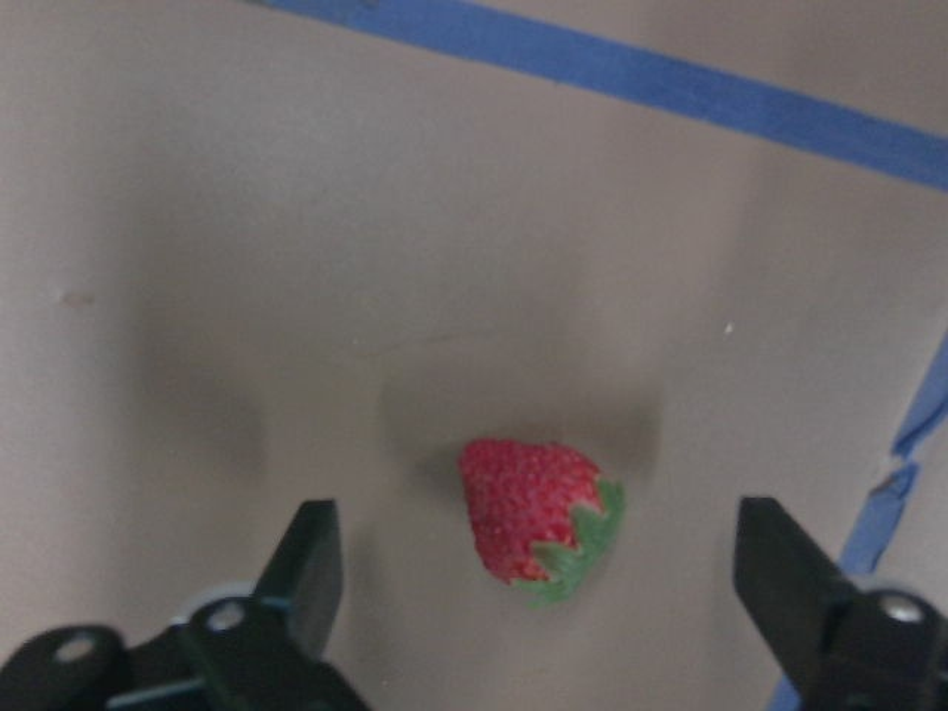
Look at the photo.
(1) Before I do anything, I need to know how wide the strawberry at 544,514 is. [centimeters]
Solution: 3.7 cm.
